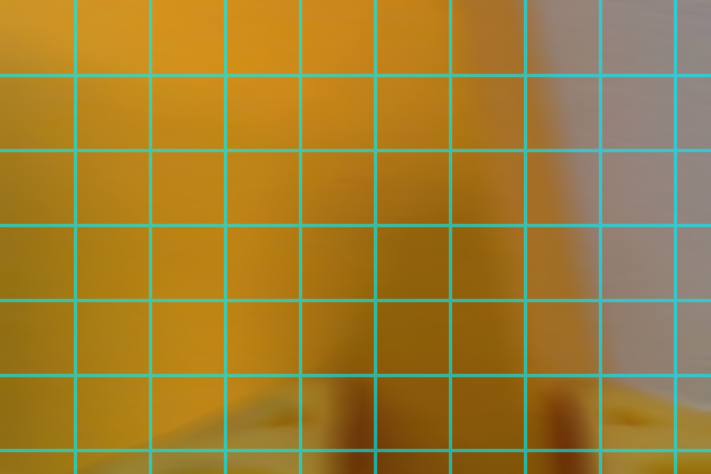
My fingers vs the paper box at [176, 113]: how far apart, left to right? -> 3.8 centimetres left
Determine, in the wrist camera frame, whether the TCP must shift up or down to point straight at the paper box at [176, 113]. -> up
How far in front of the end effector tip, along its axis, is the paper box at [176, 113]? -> approximately 2.4 centimetres
